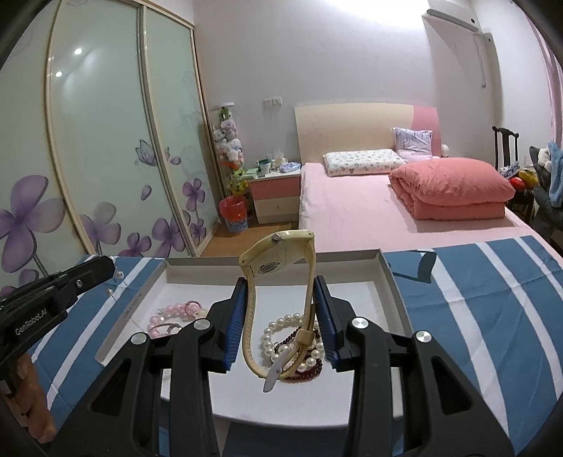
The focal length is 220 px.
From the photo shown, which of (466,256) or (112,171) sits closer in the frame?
(466,256)

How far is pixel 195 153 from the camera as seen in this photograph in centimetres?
175.2

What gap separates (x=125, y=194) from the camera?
1.009 meters

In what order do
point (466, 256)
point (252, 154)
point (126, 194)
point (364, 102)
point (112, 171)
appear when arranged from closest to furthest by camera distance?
1. point (466, 256)
2. point (112, 171)
3. point (126, 194)
4. point (364, 102)
5. point (252, 154)

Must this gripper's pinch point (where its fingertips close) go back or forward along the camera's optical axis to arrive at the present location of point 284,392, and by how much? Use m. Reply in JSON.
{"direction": "forward", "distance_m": 0.023}

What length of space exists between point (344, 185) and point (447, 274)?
1262mm

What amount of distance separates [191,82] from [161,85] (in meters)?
0.501

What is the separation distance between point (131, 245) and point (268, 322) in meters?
1.174

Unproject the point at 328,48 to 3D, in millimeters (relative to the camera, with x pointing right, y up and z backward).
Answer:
(445, 1690, -1478)

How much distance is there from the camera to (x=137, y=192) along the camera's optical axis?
1102mm

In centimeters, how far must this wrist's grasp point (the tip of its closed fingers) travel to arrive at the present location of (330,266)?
16.2

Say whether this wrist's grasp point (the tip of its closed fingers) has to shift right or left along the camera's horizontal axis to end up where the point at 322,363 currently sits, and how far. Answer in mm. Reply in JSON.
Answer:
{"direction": "right", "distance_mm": 37}

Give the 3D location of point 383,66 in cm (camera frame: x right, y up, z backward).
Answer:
(98.1, 155.6, -147.3)

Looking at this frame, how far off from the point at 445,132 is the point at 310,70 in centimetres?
154.2

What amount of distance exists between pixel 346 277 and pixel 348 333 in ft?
0.670

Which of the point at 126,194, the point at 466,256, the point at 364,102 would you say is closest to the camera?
the point at 466,256

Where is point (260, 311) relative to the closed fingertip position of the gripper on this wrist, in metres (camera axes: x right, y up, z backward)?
(-0.026, -0.063, -0.116)

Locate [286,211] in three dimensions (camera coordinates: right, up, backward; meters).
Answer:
(0.047, 0.155, -1.958)

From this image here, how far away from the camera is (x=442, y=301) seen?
0.199 metres

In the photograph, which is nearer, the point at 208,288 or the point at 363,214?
the point at 208,288

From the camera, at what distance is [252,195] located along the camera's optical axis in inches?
76.38

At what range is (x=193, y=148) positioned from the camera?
1721mm

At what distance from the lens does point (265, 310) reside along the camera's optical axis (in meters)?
0.246

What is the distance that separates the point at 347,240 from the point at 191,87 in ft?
6.346

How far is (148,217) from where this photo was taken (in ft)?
3.961

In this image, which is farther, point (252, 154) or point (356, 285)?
point (252, 154)

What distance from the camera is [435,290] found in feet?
0.713
